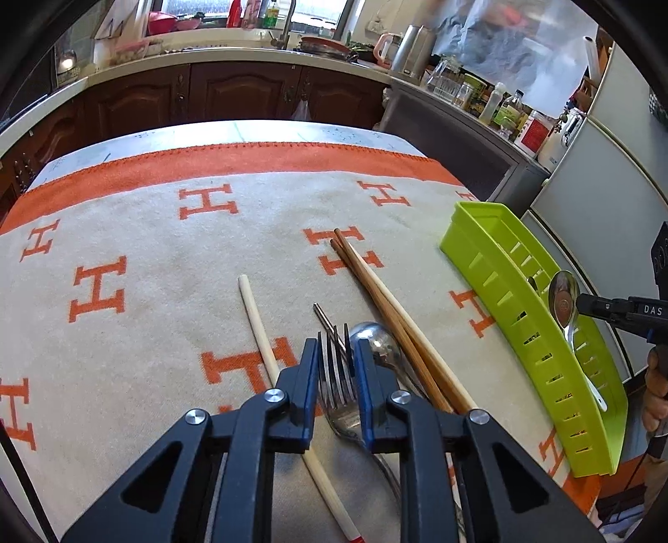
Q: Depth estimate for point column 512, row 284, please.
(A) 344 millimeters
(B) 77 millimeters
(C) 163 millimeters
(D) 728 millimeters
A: C
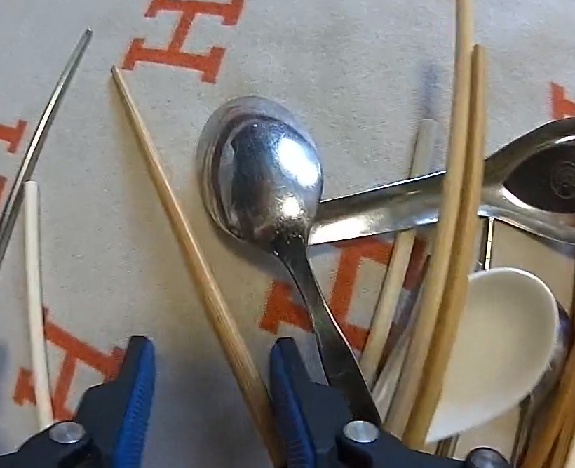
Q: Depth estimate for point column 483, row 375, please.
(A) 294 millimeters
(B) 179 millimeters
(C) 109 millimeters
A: C
